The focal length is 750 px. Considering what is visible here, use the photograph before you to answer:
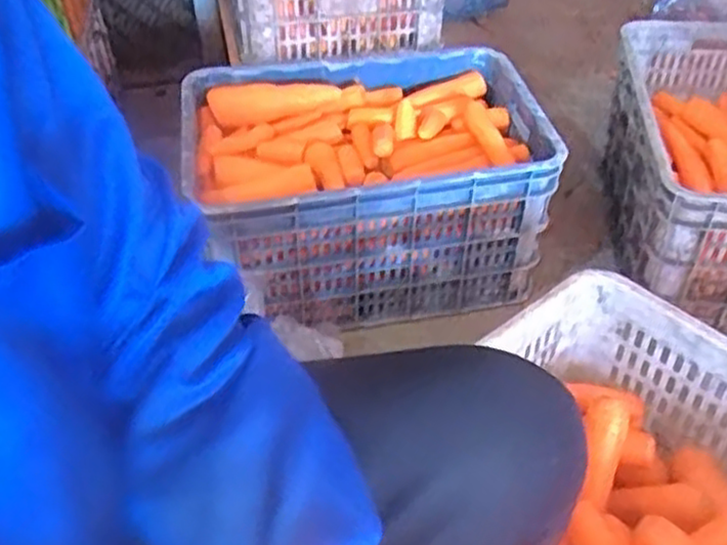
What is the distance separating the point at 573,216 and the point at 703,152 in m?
0.261

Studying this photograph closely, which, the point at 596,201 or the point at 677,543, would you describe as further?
the point at 596,201

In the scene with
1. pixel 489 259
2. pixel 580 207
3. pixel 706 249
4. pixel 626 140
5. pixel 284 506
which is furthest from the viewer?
pixel 580 207

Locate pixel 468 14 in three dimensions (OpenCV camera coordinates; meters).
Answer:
(0.266, -0.653, 1.891)

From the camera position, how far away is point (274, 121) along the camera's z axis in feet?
3.909

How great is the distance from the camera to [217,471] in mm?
350

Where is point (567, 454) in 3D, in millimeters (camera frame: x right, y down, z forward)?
(117, 104, 426)

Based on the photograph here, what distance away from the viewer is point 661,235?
1.050m

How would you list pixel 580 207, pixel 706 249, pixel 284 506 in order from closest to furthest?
pixel 284 506
pixel 706 249
pixel 580 207

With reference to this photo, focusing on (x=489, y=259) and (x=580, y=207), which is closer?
(x=489, y=259)

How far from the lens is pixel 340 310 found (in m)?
1.136

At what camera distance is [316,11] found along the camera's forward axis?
47.10 inches

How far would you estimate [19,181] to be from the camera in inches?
10.25

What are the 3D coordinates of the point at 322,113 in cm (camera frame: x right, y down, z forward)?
(-6.6, -25.5, 119.5)

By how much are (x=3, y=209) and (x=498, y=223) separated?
0.896m

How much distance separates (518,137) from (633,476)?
56.3cm

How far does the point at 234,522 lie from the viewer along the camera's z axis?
34.1cm

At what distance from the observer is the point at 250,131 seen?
1184mm

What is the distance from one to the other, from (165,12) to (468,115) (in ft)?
2.866

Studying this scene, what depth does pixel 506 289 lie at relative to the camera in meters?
1.193

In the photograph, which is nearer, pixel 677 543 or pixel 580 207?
pixel 677 543

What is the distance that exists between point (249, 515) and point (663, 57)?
1.332m

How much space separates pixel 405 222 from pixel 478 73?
361 millimetres
